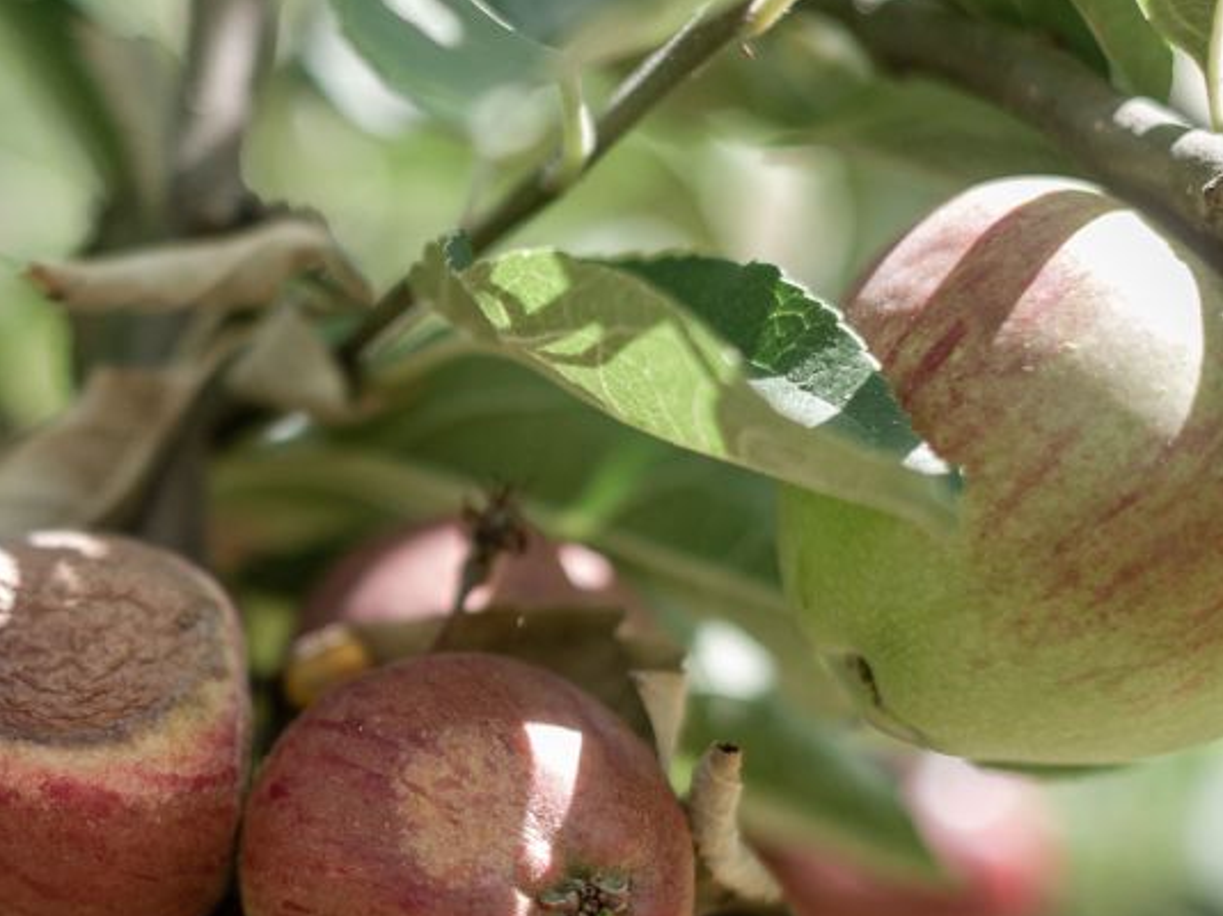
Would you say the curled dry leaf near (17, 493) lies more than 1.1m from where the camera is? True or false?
False
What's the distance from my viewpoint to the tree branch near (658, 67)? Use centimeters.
39.2cm
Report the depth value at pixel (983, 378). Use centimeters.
37.4cm
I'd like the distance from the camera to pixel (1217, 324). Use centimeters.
37.0cm
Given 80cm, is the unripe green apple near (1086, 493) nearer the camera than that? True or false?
True
